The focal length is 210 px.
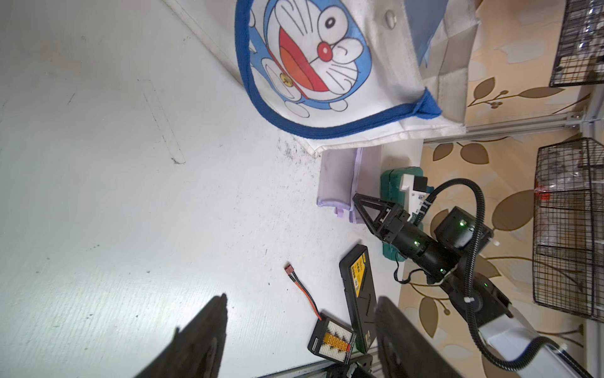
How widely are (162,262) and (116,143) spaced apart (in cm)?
13.1

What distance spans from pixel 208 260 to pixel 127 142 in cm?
16.0

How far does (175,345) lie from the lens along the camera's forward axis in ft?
0.218

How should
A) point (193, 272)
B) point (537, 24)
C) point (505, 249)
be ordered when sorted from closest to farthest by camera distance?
1. point (193, 272)
2. point (537, 24)
3. point (505, 249)

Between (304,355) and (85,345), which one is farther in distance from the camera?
(304,355)

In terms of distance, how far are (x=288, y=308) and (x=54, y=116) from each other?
38.0 cm

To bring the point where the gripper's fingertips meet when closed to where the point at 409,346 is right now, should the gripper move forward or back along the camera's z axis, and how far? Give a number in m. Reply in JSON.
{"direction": "back", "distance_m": 0.029}

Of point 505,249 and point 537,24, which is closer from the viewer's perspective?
point 537,24

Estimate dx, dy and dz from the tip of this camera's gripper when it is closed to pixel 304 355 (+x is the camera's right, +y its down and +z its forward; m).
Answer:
(0.008, 0.253, 0.314)

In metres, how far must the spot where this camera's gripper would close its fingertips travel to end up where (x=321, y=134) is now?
0.188

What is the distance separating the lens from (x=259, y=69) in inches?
11.32

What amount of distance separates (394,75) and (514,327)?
38.8cm

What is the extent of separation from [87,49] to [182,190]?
0.494ft

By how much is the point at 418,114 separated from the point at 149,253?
31.1cm

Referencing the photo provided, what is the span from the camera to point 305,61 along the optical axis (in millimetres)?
224

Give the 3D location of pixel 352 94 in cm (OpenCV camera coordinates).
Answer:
(5.9, -10.0, 24.0)

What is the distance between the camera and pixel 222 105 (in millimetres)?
289

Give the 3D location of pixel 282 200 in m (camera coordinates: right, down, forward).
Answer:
(-0.031, 0.021, 0.363)

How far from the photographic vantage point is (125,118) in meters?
0.221

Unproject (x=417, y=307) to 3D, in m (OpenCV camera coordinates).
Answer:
(0.403, 0.386, 0.726)

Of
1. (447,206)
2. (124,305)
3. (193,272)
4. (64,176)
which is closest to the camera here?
(64,176)

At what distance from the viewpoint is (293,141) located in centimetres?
37.6

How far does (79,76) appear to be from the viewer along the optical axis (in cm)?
19.8

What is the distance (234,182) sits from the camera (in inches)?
11.97

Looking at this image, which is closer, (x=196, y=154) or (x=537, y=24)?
(x=196, y=154)

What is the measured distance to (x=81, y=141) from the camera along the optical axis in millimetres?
200

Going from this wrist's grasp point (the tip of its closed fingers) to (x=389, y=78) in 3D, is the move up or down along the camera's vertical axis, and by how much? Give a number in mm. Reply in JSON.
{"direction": "up", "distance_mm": 141}
